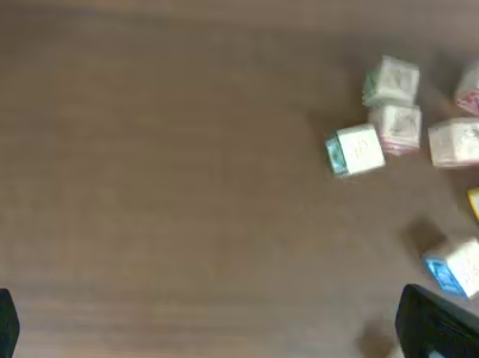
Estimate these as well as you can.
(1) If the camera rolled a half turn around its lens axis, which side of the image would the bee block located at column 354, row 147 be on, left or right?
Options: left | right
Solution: left
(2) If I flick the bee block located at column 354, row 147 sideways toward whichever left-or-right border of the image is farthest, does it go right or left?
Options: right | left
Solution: left
